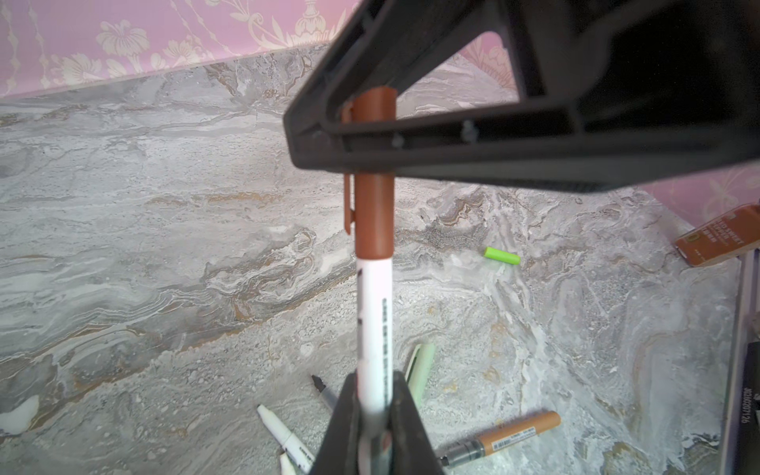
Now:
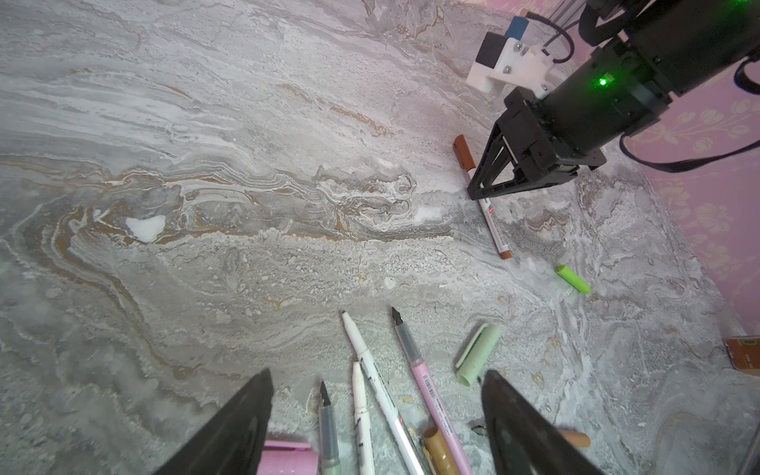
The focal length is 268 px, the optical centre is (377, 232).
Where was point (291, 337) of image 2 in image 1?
[205, 460]
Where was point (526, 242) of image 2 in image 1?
[445, 241]
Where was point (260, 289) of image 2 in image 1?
[161, 424]
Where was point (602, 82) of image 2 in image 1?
moved
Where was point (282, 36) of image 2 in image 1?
[144, 153]
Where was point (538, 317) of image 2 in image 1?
[476, 310]
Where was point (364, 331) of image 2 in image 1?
[288, 415]
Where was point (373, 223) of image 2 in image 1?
[276, 295]
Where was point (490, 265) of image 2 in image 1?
[412, 281]
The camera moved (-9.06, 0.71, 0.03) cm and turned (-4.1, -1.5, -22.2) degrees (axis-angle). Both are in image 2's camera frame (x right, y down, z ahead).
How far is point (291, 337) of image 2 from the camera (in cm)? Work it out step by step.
Match in image 1: (205, 460)
Lens distortion: small, but non-square pixels can throw off triangulation
Depth ≈ 18.7 cm
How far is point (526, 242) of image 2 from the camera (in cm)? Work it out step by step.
Match in image 1: (445, 241)
Lens distortion: small
Without the rotation = (445, 241) rotated by (4.1, 1.5, 22.2) degrees = (447, 249)
Disparity in x = 447 - 526 = -79 px
Pixels from centre = 447 - 377 = 70 px
Depth = (focal length × move right - pixels from centre × move ahead) / disparity = (268 × (-9.06) - 70 × 0.03) / (-79) = (-2428.08 - 2.1) / (-79) = -2430.18 / (-79) = 30.8 cm
